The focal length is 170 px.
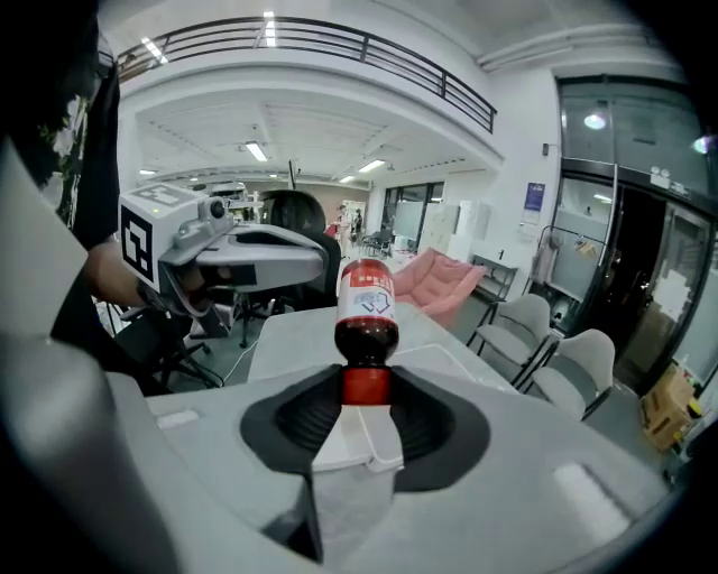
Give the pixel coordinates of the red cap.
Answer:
(366, 388)

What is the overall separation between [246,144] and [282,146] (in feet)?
3.47

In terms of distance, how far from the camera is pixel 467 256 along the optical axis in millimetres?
2945

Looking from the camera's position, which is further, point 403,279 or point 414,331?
point 403,279

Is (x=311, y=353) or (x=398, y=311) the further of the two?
(x=398, y=311)

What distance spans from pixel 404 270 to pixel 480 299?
89.65 inches

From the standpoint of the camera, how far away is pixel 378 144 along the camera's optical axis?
2747mm

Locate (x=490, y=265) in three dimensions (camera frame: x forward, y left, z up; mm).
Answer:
(2697, -2351, 311)

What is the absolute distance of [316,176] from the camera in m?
5.20

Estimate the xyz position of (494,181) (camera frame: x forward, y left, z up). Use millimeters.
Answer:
(2525, -2545, 1970)

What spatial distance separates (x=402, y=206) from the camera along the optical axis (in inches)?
211.77

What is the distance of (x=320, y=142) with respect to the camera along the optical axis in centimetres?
300.8

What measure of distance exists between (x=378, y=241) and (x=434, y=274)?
4.24 metres

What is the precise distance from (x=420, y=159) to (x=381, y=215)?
7.995 ft

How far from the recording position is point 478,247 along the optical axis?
2982 millimetres

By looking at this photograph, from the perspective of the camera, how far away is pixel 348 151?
3471 millimetres

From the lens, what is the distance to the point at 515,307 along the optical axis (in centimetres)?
115.7

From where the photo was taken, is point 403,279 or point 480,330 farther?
point 403,279
